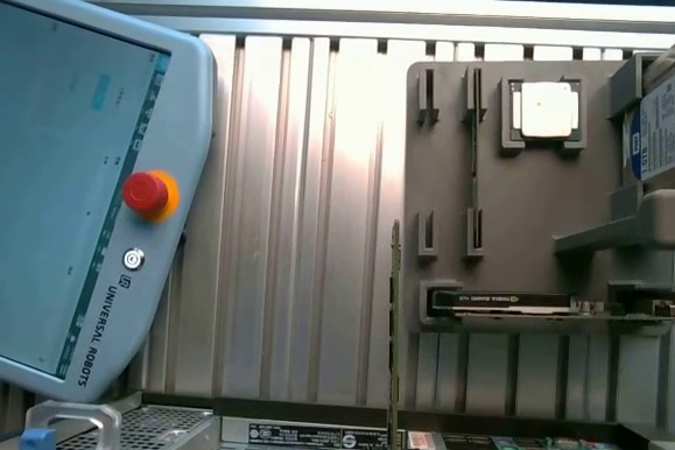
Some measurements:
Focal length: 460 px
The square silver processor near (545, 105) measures 50 mm across.
